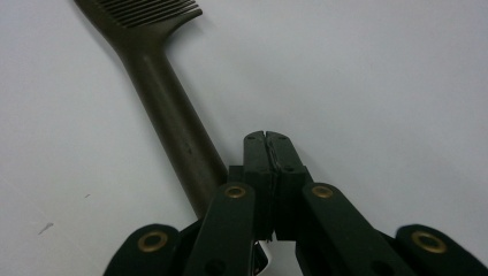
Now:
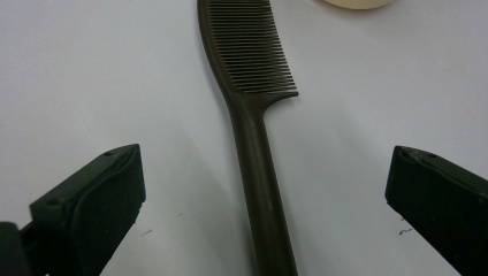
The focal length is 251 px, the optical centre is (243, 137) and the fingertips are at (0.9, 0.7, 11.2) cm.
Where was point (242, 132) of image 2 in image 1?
[137, 73]
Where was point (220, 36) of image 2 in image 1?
out of view
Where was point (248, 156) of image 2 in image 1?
[150, 100]
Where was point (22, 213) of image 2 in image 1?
out of view
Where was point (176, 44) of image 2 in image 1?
out of view
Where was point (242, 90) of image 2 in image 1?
[128, 27]
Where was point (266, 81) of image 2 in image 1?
[158, 8]
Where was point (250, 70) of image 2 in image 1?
[134, 3]
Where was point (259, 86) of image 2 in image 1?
[150, 17]
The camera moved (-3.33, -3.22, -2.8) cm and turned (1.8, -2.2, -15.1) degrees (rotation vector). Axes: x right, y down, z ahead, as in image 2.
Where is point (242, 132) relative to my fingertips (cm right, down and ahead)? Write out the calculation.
Match in image 1: (137, 73)
Lens distortion: small
Corrected for the turn = (137, 73) rotated by (-1.8, 2.2, 15.1) degrees = (168, 59)
Disparity in x = 168 - 242 = -74 px
Pixels from centre = 168 - 243 = -75 px
Depth = (focal length × move right - pixels from centre × move ahead) / disparity = (251 × (-3.33) - (-75) × (-2.8)) / (-74) = (-835.83 - 210) / (-74) = -1045.83 / (-74) = 14.1 cm
Right of the camera = (x - centre x) × depth / focal length = (242 - 243) × 14.1 / 251 = -0.1 cm
Down from the camera = (y - centre y) × depth / focal length = (132 - 137) × 14.1 / 251 = -0.3 cm
From the fingertips = (right, down, depth) - fingertips = (-0.1, -0.3, 14.1) - (0.9, 0.7, 11.2) = (-1.0, -1.0, 2.9) cm
Is that point where the fingertips would close? no
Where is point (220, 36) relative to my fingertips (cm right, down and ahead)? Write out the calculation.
Match in image 1: out of view, so can't triangulate
Estimated depth ≈ 15.9 cm
Right of the camera = (x - centre x) × depth / focal length = (220 - 243) × 15.9 / 251 = -1.5 cm
Down from the camera = (y - centre y) × depth / focal length = (36 - 137) × 15.9 / 251 = -6.4 cm
From the fingertips = (right, down, depth) - fingertips = (-1.5, -6.4, 15.9) - (0.9, 0.7, 11.2) = (-2.4, -7.1, 4.7) cm
Is that point where the fingertips would close? no
